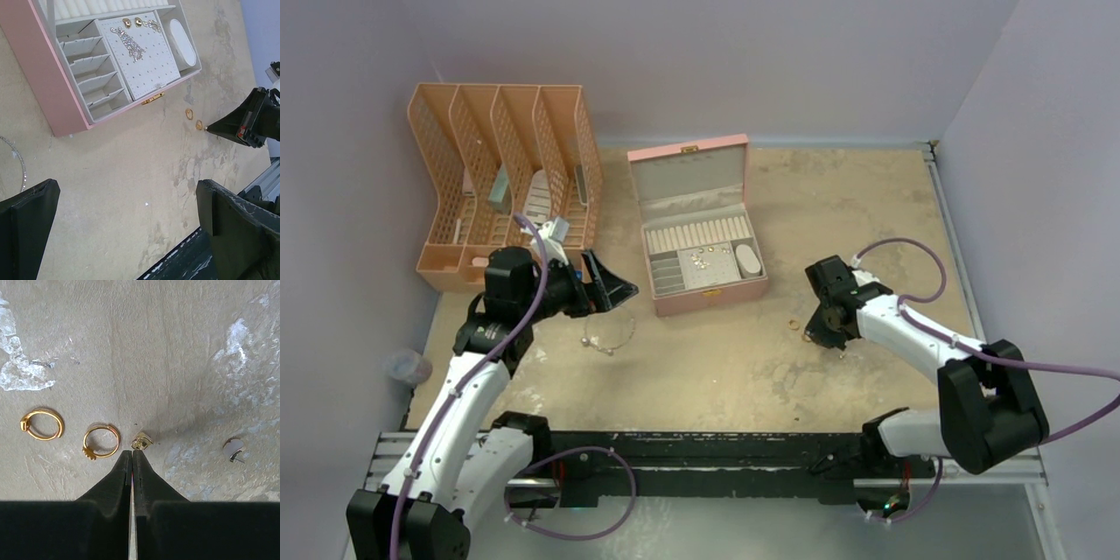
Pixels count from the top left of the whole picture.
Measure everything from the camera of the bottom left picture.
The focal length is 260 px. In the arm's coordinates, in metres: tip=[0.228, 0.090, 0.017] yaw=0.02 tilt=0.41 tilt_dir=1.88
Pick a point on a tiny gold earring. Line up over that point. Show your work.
Tiny gold earring: at (142, 441)
Where the gripper would land: (134, 444)
Error right in the image ~ 0.005 m
Error up in the image ~ 0.004 m
Image right, in the arm's axes = (cos(yaw), sin(yaw)) = (cos(0.02), sin(0.02)) = (1.000, 0.020)
Image up, in the arm's axes = (-sin(yaw), cos(yaw)) = (-0.020, 1.000)
Move = error right * image right + error up * image up = 0.005 * (1.000, 0.020) + 0.004 * (-0.020, 1.000) = (0.005, 0.004) m
Target = tip + move = (0.228, 0.090) + (0.005, 0.004) = (0.233, 0.094) m
Length of the move = sqrt(0.005**2 + 0.004**2) = 0.006 m
Lined up to begin with (within 0.02 m)? 0.006 < 0.02, so yes
